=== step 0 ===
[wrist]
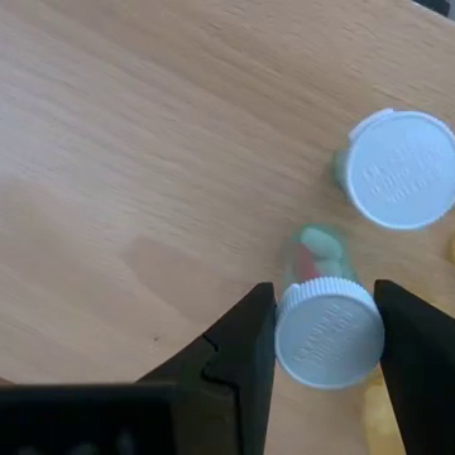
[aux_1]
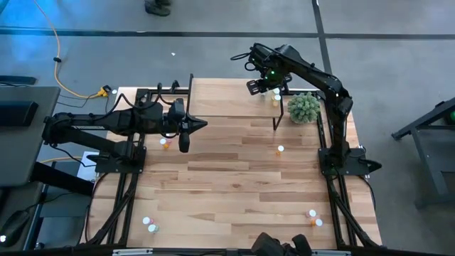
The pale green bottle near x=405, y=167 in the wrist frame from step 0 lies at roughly 0.09 meters from the camera.
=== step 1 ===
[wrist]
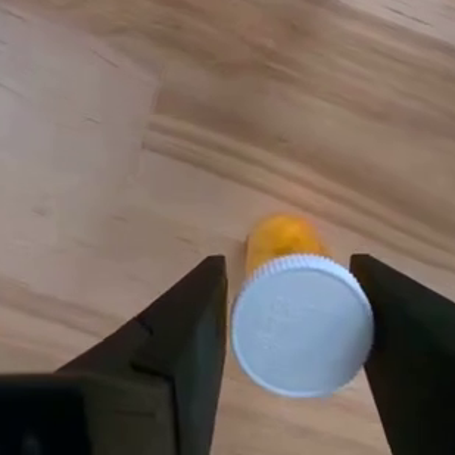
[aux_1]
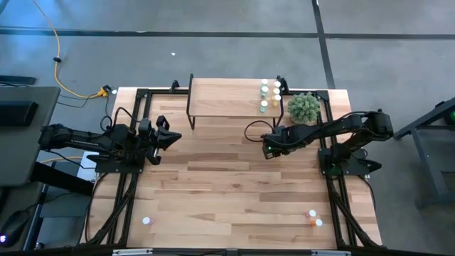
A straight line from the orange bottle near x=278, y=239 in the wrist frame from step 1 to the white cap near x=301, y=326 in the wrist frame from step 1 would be 0.05 meters long.
